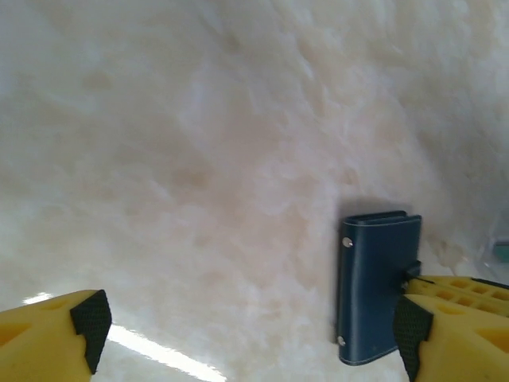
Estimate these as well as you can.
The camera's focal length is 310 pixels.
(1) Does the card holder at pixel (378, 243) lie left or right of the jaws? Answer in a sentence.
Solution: The side of the gripper that the card holder at pixel (378, 243) is on is the right.
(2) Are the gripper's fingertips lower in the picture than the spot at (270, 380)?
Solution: No.
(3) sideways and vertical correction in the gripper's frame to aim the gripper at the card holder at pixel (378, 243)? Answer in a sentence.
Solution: In the gripper's own frame, pointing the fingers straight at the card holder at pixel (378, 243) calls for a shift of 8.9 centimeters right and 5.5 centimeters down.
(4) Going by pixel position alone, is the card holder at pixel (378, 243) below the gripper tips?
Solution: No.
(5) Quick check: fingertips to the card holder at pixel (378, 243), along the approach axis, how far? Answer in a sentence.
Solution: The gripper's remaining advance to be level with the card holder at pixel (378, 243) is 11.2 centimeters.
